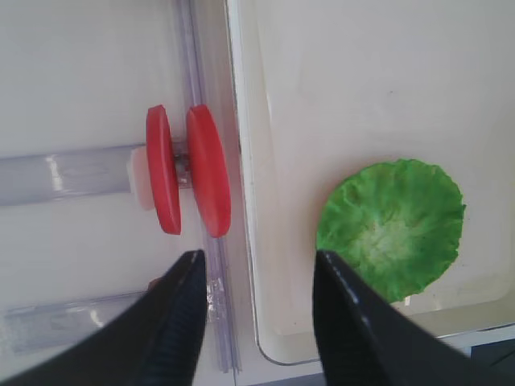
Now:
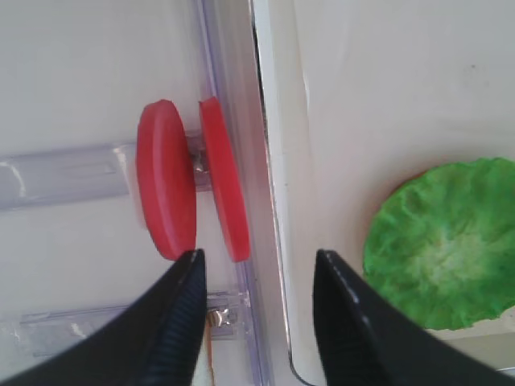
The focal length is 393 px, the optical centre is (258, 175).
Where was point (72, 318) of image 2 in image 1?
[57, 310]
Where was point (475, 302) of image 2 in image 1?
[403, 279]
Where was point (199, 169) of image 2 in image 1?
[180, 169]
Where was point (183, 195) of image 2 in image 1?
[174, 183]
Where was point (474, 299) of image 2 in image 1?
[403, 276]
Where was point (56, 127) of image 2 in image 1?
[58, 133]
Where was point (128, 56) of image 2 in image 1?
[125, 75]
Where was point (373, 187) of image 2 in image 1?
[322, 186]
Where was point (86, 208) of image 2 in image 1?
[78, 205]
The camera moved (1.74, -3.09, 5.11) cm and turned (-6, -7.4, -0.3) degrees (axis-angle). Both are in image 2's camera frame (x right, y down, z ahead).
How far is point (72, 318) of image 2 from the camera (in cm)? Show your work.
Same point in image 1: (57, 310)
Lens distortion: small
Without the rotation = (57, 310) rotated by (6, 7.4, 0.3) degrees = (121, 259)
Parallax in y = 259 - 318 = -59 px
Pixels from centre = 259 - 175 = 84 px
Depth = (focal length × move down - pixels from centre × move ahead) / parallax = (393 × (-3.09) - 84 × 5.11) / (-59) = (-1214.37 - 429.24) / (-59) = -1643.61 / (-59) = 27.9 cm
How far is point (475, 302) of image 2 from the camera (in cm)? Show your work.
Same point in image 1: (403, 279)
Lens distortion: small
Without the rotation = (403, 279) rotated by (6, 7.4, 0.3) degrees = (459, 242)
Parallax in y = 242 - 302 = -60 px
Pixels from centre = 242 - 175 = 67 px
Depth = (focal length × move down - pixels from centre × move ahead) / parallax = (393 × (-3.09) - 67 × 5.11) / (-60) = (-1214.37 - 342.37) / (-60) = -1556.74 / (-60) = 25.9 cm
